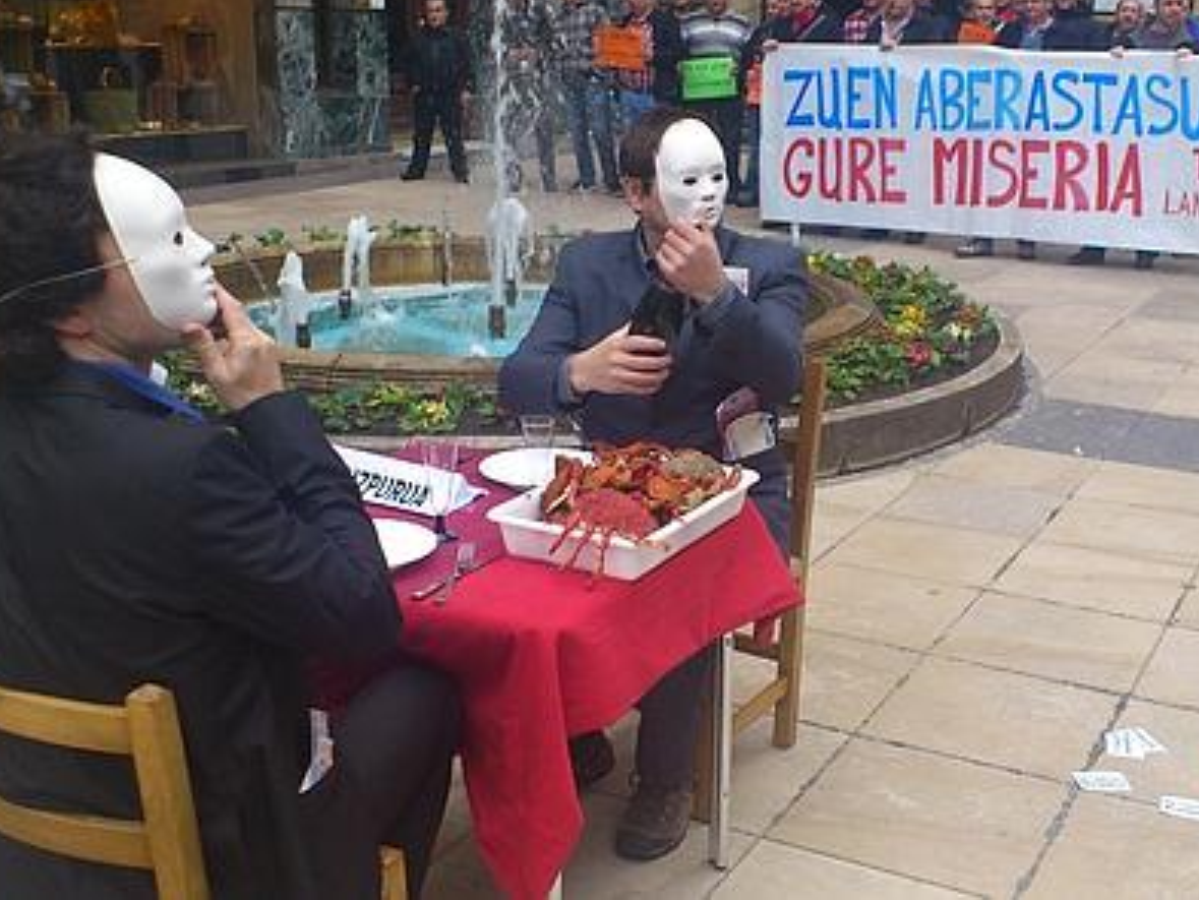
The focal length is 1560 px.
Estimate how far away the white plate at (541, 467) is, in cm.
291.2
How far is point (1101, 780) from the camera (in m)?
3.435
